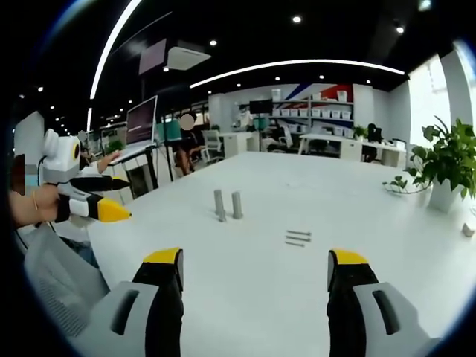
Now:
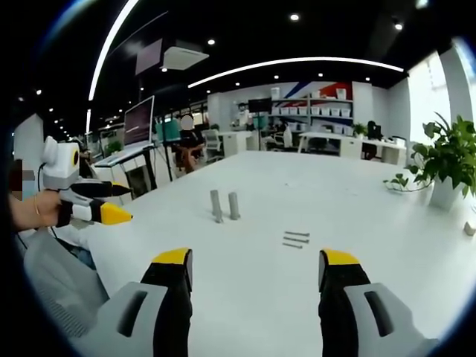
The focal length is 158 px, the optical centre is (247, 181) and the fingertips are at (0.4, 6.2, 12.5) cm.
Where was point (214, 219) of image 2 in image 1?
[217, 218]
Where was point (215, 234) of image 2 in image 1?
[218, 233]
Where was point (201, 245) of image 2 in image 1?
[203, 243]
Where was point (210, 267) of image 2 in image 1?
[213, 264]
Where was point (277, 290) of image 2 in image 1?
[280, 287]
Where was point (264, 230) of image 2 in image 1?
[267, 229]
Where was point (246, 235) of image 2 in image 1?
[249, 234]
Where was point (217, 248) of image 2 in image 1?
[220, 246]
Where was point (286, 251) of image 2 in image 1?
[289, 249]
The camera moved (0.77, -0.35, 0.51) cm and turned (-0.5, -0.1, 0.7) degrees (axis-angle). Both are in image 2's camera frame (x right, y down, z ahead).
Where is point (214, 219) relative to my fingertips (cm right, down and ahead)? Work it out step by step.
Same point in image 1: (217, 218)
Lens distortion: small
Corrected for the turn = (217, 218) rotated by (0.5, 0.1, -0.7) degrees = (218, 217)
Parallax in x = 218 - 214 = 4 px, too small to triangulate
Depth ≈ 37.6 cm
Right of the camera ≈ -8.2 cm
Down from the camera ≈ 9.2 cm
Offset = (right, down, depth) - fingertips = (-8.2, 9.2, 37.6) - (0.4, 6.2, 12.5) = (-8.6, 3.0, 25.1) cm
Between the fingers? no
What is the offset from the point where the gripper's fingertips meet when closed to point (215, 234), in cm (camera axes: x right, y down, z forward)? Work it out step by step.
Same point in image 1: (218, 233)
Lens distortion: small
Corrected for the turn = (218, 233) rotated by (0.5, 0.1, -0.7) degrees = (219, 232)
Parallax in x = 219 - 215 = 4 px, too small to triangulate
Depth ≈ 31.8 cm
Right of the camera ≈ -6.9 cm
Down from the camera ≈ 11.2 cm
Offset = (right, down, depth) - fingertips = (-6.9, 11.2, 31.8) - (0.4, 6.2, 12.5) = (-7.3, 5.0, 19.3) cm
Between the fingers? no
